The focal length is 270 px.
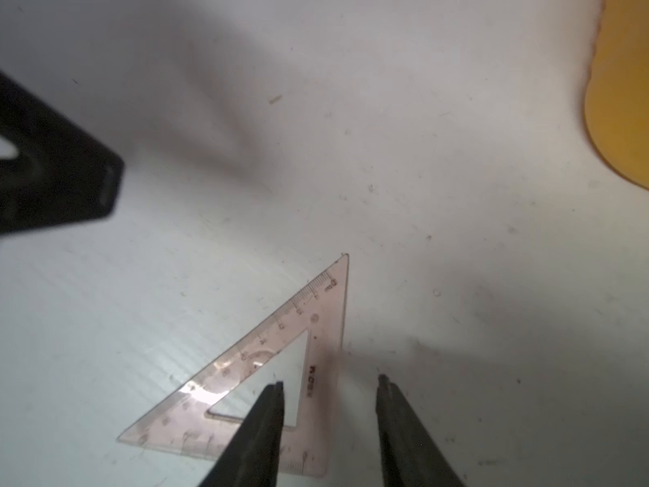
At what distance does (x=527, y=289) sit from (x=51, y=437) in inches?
8.25

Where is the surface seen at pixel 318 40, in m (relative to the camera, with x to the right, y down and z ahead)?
(-0.003, -0.103, 0.147)

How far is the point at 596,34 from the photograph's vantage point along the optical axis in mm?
154

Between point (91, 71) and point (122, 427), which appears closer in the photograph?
point (122, 427)

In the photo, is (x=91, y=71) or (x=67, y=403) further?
(x=91, y=71)

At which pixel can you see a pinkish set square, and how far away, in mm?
(270, 336), 120 mm

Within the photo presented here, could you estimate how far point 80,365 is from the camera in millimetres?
114

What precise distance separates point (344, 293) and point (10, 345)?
140 mm

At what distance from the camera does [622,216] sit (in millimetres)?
134

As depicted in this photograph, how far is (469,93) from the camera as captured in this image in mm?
144

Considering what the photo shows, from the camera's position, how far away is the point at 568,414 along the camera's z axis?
11.7 centimetres

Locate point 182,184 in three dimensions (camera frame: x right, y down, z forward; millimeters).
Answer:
(-67, -26, 130)

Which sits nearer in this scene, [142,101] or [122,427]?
[122,427]

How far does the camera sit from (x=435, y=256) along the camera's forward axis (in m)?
0.127

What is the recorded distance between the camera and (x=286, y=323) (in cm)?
12.1

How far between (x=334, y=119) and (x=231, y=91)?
0.054m

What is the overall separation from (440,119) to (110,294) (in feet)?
0.571

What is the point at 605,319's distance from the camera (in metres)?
0.125
